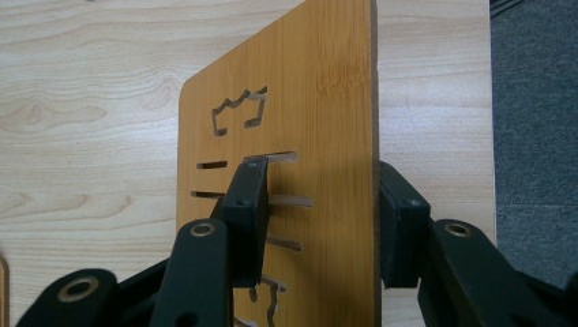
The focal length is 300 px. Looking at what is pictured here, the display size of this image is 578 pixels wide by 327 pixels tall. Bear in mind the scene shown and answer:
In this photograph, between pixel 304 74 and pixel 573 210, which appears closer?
pixel 304 74

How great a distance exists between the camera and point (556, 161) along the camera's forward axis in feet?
2.32

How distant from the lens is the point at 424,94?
6.37 inches

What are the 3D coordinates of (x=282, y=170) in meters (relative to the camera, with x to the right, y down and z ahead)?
(-0.002, 0.003, 0.097)

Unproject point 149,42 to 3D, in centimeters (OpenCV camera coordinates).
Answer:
(-9.2, -8.0, 19.5)

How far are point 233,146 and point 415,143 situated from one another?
0.321 feet

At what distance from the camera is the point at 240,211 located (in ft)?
0.24

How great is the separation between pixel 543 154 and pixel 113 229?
2.957 ft

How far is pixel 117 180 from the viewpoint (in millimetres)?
194

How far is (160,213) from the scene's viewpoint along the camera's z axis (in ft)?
0.61

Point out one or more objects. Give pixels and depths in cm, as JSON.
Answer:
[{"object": "tilted trivet", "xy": [307, 123], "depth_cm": 9.0}]

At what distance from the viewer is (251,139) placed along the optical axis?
0.388ft

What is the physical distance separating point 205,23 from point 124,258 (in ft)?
0.52

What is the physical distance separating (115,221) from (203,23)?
0.460 feet

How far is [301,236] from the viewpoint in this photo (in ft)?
0.29

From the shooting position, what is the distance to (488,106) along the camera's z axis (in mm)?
156

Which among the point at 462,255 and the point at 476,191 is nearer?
the point at 462,255

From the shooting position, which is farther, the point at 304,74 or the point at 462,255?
the point at 304,74
